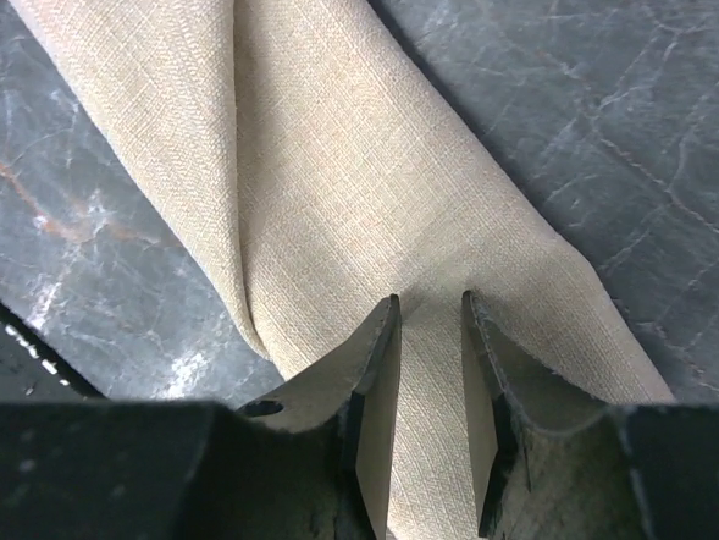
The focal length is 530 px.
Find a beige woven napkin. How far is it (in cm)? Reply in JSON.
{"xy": [333, 197], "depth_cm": 14.9}
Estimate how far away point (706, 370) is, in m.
0.148
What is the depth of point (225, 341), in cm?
18.5
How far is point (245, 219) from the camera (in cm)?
15.3
